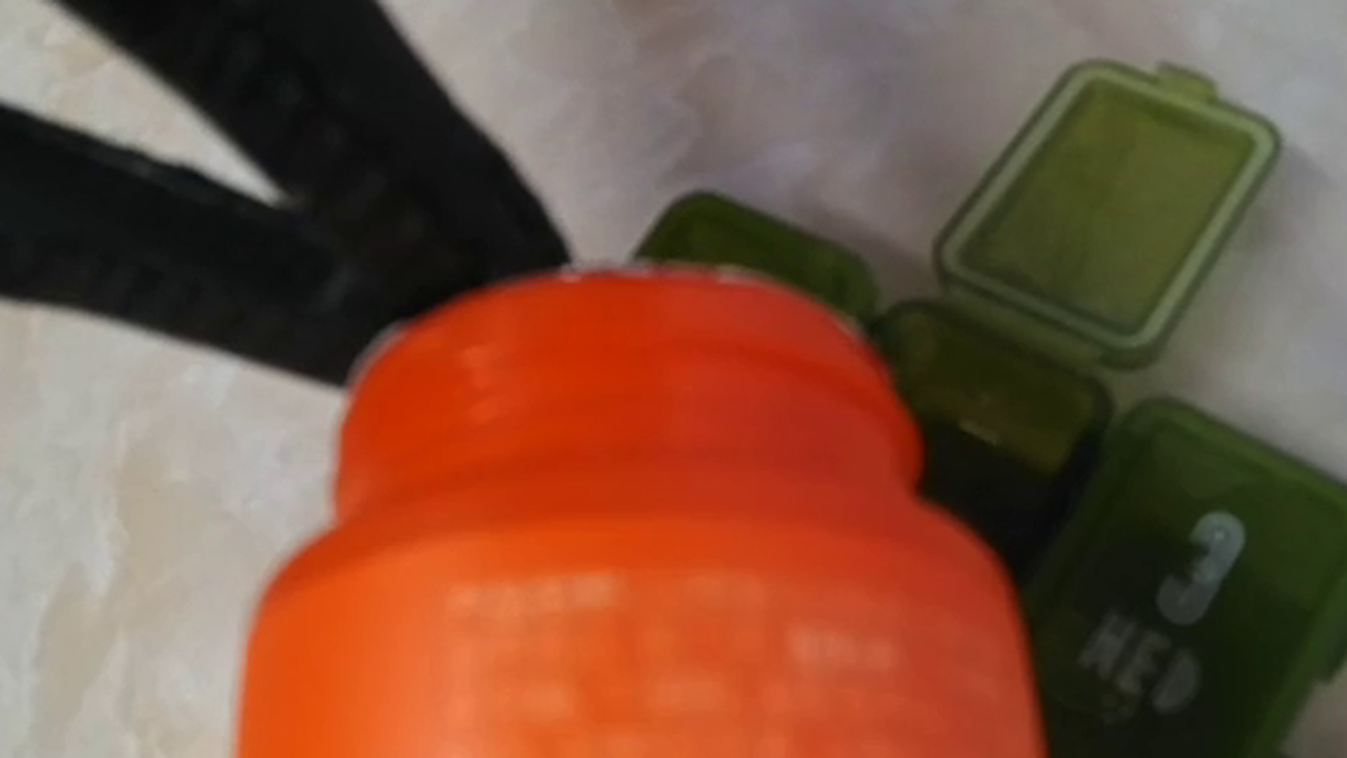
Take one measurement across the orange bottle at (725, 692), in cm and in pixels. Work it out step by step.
Physical span ≈ 4.5 cm
Edges: (246, 692), (1032, 692)
Apparent span = 1032 − 246 = 786 px
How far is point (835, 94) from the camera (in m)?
0.181
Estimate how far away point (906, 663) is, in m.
0.064
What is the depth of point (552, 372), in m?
0.074
